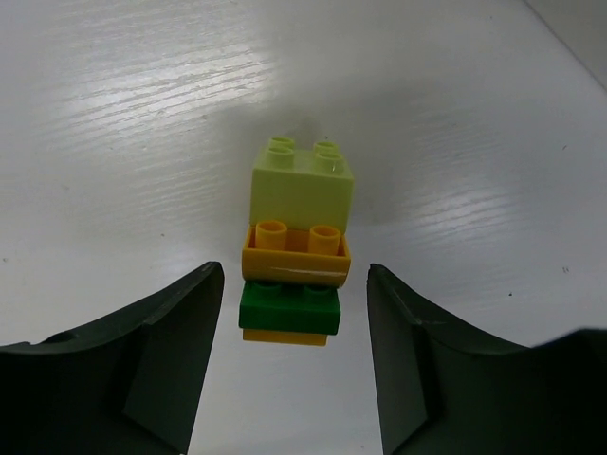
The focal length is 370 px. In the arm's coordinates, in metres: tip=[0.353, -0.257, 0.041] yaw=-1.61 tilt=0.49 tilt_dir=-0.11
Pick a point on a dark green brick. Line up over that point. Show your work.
Dark green brick: pixel (270, 305)
Where the gripper would land: (288, 272)
Gap right in the image ≈ -0.004 m
Gap up in the image ≈ 0.009 m (as if seen from straight overhead; perspective puts the point's pixel below the landing spot)
Image right, in the arm's axes = (cos(yaw), sin(yaw)) = (cos(-1.61), sin(-1.61)) = (-0.039, -0.999)
Image up, in the arm's axes = (-sin(yaw), cos(yaw)) = (0.999, -0.039)
Move = gap right × image right + gap up × image up = -0.004 × (-0.039, -0.999) + 0.009 × (0.999, -0.039) = (0.009, 0.004) m
New position = tip + move = (0.353, -0.257) + (0.009, 0.004) = (0.362, -0.253) m
Length of the move = √(0.009² + 0.004²) = 0.010 m
Lined up already (within 0.02 m)? 0.010 < 0.02, so yes
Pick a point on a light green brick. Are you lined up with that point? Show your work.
Light green brick: pixel (302, 189)
Where the gripper would land: (288, 272)
Gap right in the image ≈ 0.005 m
Gap up in the image ≈ 0.041 m
Image right, in the arm's axes = (cos(yaw), sin(yaw)) = (cos(-1.61), sin(-1.61)) = (-0.039, -0.999)
Image up, in the arm's axes = (-sin(yaw), cos(yaw)) = (0.999, -0.039)
Move = gap right × image right + gap up × image up = 0.005 × (-0.039, -0.999) + 0.041 × (0.999, -0.039) = (0.041, -0.007) m
New position = tip + move = (0.353, -0.257) + (0.041, -0.007) = (0.394, -0.264) m
Length of the move = √(0.041² + (-0.007)²) = 0.042 m
Lined up (within 0.02 m)? 0.042 ≥ 0.02, so no
